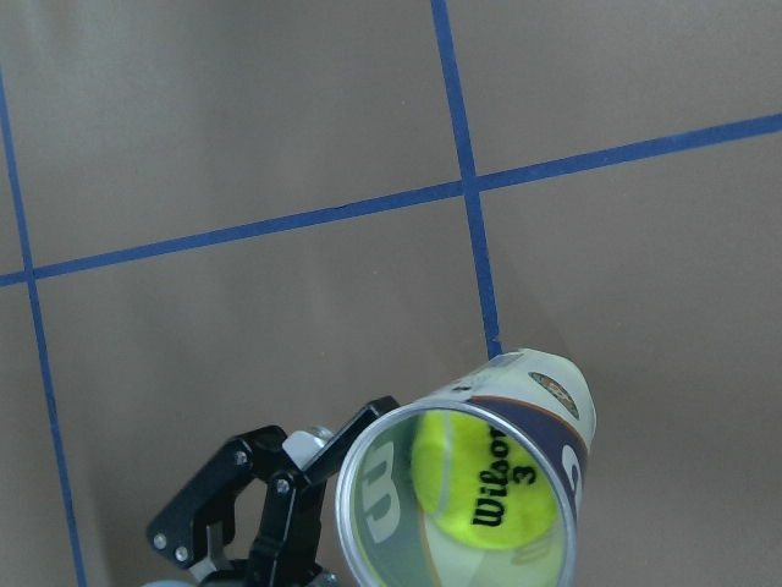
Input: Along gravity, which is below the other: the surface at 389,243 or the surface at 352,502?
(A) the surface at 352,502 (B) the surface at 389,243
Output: B
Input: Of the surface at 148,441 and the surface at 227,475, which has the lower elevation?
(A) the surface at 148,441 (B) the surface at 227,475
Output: A
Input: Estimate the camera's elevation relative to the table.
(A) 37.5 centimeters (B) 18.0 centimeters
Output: A
